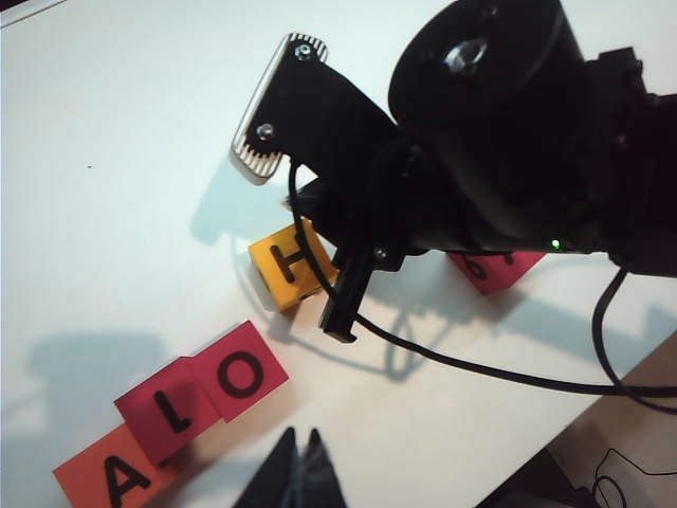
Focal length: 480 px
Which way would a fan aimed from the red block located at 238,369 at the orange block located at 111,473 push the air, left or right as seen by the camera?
left
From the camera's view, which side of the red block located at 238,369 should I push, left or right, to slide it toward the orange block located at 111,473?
right
